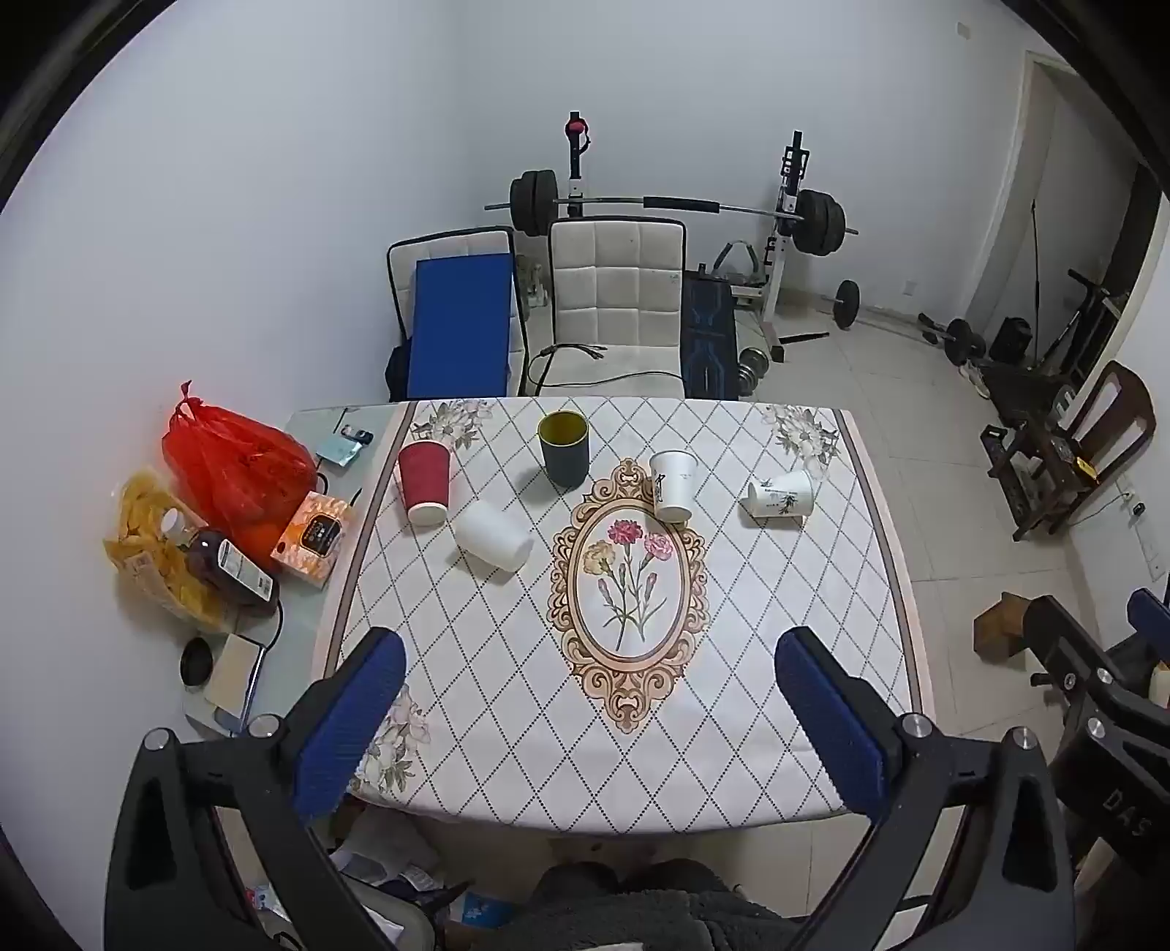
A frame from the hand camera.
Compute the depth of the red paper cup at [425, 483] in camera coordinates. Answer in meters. The camera is 0.627 meters from the red paper cup at [425, 483].
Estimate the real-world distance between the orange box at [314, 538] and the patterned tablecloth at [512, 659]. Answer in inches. That's roughly 13.9 inches.
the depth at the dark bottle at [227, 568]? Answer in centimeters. Approximately 46.8 centimeters.
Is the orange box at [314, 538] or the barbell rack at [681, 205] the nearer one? That's the orange box.
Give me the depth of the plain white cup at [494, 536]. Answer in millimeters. It's about 573 millimeters away.
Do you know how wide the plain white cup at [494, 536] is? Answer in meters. About 0.069 meters across.
